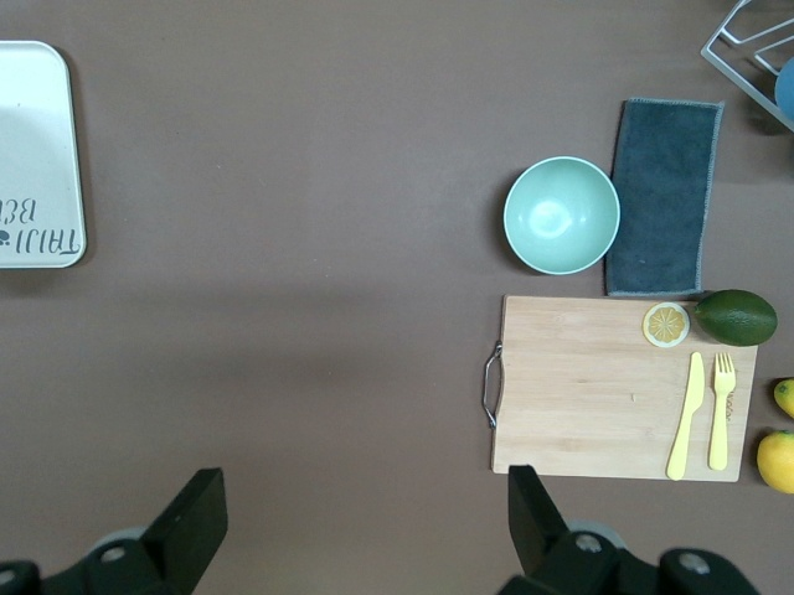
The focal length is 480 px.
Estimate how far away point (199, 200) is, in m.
0.590
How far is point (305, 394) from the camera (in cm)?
62.4
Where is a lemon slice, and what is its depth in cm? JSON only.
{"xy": [665, 322], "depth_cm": 59.9}
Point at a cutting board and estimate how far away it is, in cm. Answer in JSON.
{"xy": [591, 399], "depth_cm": 61.5}
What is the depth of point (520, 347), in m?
0.606
